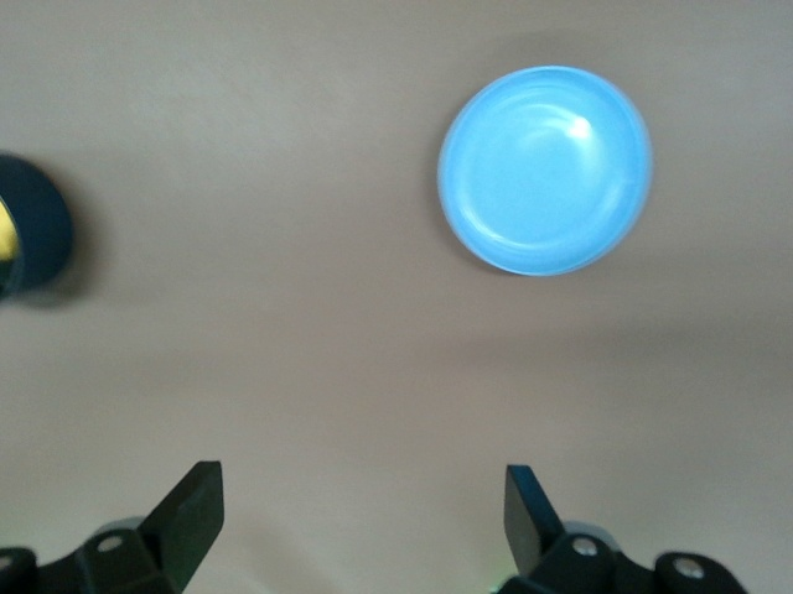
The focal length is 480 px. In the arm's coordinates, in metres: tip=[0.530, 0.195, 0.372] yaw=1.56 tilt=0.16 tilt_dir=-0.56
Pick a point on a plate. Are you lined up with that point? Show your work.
Plate: at (547, 163)
Spot straight below the gripper: (414, 267)
Offset right in the image ≈ 0.135 m
Offset up in the image ≈ 0.108 m
Image right, in the arm's axes = (cos(yaw), sin(yaw)) = (cos(1.56), sin(1.56)) = (0.011, 1.000)
Image up, in the arm's axes = (-sin(yaw), cos(yaw)) = (-1.000, 0.011)
Move = offset right × image right + offset up × image up = 0.135 × (0.011, 1.000) + 0.108 × (-1.000, 0.011) = (-0.107, 0.136) m
Goal = tip + move = (0.530, 0.195) + (-0.107, 0.136) = (0.423, 0.331) m
Distance to move = √((-0.107)² + 0.136²) = 0.173 m
Lined up (within 0.02 m)? 0.173 ≥ 0.02, so no
